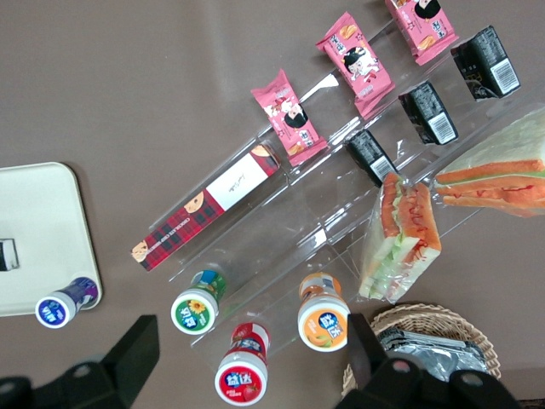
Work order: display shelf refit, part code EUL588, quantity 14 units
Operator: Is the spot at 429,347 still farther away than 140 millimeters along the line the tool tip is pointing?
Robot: Yes.
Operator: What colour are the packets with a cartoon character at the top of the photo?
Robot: The packets are pink.
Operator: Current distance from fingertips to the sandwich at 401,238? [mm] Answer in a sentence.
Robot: The sandwich at 401,238 is located 174 millimeters from the end effector's fingertips.
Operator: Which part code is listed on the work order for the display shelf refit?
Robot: EUL588
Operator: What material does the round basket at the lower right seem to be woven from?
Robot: Wicker
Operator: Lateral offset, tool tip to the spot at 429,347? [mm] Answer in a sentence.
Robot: The TCP must translate sideways to align with the spot at 429,347, by 240 millimeters to the right.
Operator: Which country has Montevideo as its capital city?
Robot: Uruguay
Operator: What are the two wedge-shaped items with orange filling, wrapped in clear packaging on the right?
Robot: They are packaged sandwiches.
